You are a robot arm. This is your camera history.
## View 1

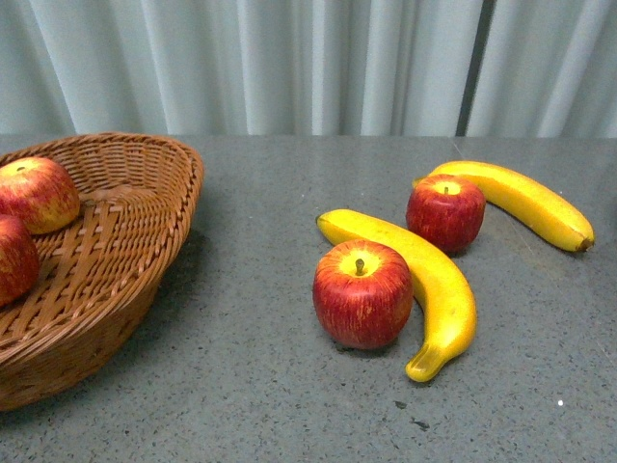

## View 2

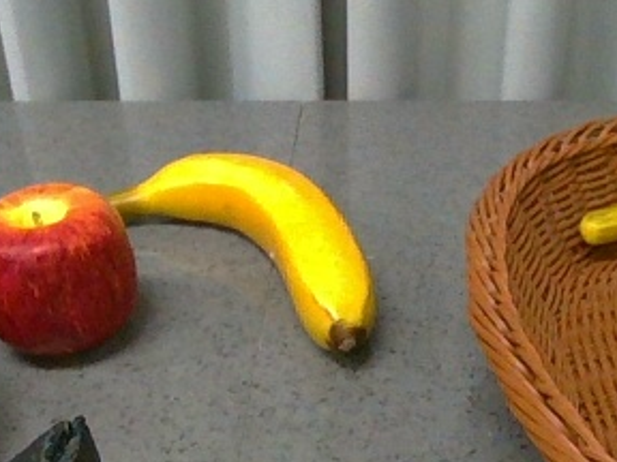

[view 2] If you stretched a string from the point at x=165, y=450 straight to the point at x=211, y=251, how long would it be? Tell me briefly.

That's roughly 147 mm.

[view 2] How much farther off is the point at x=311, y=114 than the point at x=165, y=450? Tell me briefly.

The point at x=311, y=114 sits 303 mm further back.

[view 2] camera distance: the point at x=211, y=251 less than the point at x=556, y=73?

yes

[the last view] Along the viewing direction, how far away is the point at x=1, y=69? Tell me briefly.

I'd say 697 mm.

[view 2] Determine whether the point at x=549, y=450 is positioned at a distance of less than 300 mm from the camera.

yes

